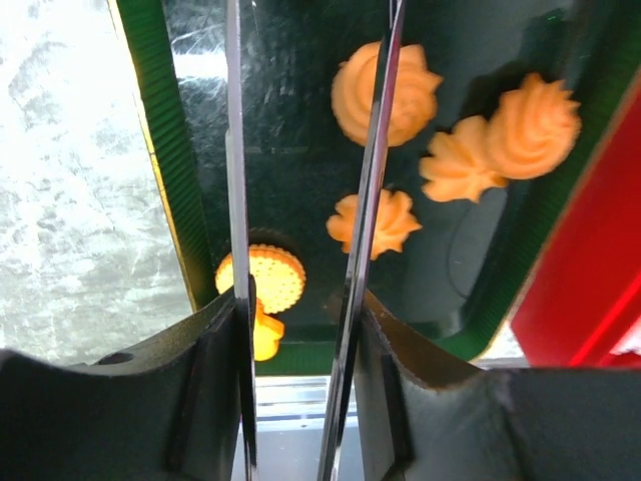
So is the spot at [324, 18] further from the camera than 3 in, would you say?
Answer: Yep.
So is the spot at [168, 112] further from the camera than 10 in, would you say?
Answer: Nope.
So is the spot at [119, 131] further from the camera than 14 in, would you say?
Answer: Nope.
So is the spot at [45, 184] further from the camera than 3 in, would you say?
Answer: Yep.
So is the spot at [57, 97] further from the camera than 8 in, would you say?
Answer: Nope.
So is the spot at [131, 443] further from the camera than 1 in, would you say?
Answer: Yep.
